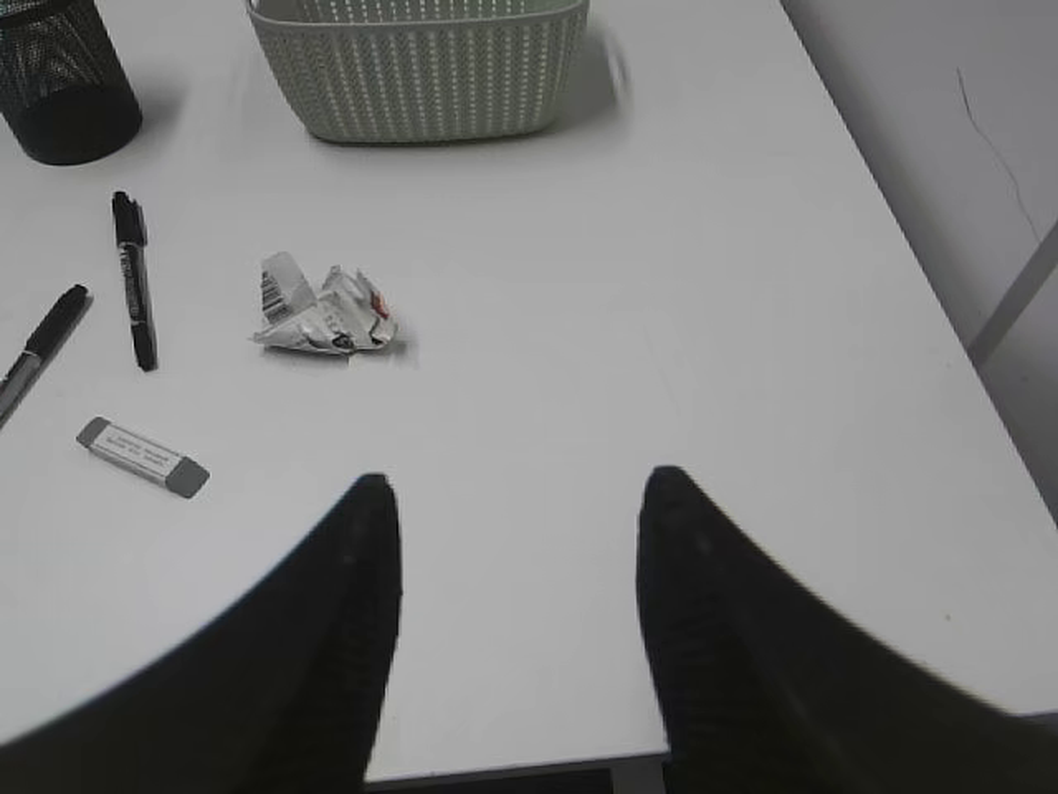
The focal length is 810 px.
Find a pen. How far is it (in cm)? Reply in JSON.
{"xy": [133, 277], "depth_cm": 43.4}
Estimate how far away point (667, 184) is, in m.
0.490
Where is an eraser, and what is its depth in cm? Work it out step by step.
Position in the image: (142, 457)
Edge pixels: (83, 428), (202, 486)
Size in the image = √((202 - 83)² + (486 - 428)²) = 132 px
True size ≈ 6.2 cm
Distance from the camera = focal length × true size / size in the image = 810 × 6.2 / 132 = 38.0 cm
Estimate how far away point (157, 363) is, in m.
0.408
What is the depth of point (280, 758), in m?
0.064
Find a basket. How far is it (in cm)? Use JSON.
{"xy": [422, 66], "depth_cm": 46.1}
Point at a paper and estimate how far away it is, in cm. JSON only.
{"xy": [326, 311], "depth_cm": 41.1}
